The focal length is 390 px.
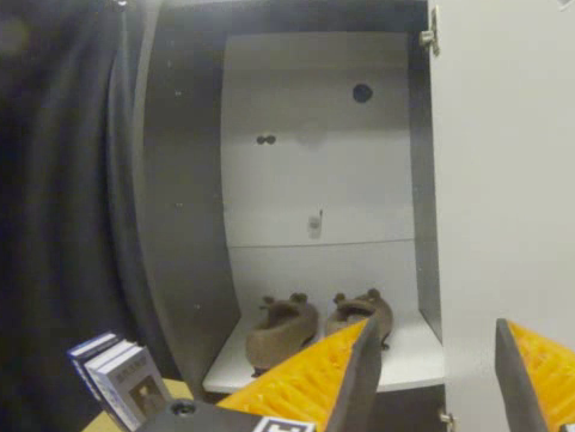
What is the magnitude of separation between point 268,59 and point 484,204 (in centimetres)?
56.1

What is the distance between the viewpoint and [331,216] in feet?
2.342

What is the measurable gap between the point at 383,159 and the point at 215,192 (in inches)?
12.27

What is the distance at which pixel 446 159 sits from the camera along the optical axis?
379 mm

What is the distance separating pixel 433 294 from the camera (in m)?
0.568

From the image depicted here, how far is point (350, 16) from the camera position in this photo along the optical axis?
518 mm

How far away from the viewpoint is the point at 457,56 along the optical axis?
1.074 feet

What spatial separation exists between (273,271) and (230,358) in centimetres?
22.8

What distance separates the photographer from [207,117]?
0.639 m

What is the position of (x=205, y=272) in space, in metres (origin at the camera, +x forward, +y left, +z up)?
(0.598, 0.133, -0.098)

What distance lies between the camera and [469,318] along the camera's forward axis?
1.166 feet

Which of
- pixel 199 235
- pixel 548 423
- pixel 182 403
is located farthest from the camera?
pixel 199 235

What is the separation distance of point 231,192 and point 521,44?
0.587 m

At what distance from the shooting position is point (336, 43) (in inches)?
27.00

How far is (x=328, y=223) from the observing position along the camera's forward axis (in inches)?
28.19

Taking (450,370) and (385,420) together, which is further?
(385,420)

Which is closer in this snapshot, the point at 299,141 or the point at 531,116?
the point at 531,116

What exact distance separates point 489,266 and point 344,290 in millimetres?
444

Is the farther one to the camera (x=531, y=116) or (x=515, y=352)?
(x=531, y=116)

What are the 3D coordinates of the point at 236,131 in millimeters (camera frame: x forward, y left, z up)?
(719, 103, 173)

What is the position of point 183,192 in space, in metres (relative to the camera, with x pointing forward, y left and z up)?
(0.544, 0.150, 0.033)

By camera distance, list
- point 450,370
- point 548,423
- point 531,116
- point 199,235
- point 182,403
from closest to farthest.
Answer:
point 548,423, point 182,403, point 531,116, point 450,370, point 199,235

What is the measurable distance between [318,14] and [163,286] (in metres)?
0.475
